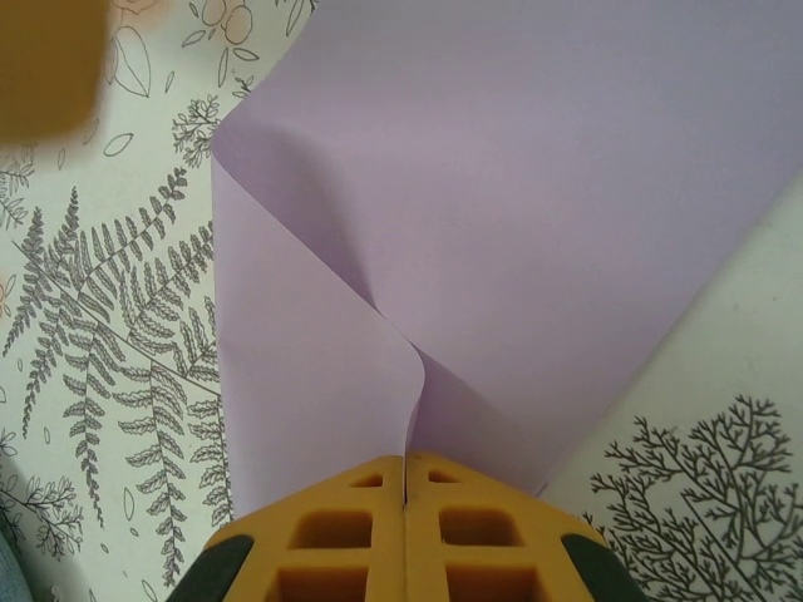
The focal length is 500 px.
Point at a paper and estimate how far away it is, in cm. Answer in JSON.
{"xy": [528, 178], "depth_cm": 8.9}
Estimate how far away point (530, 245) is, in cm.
8.8
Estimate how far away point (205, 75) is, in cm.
12.6
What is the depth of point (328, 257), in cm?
10.6
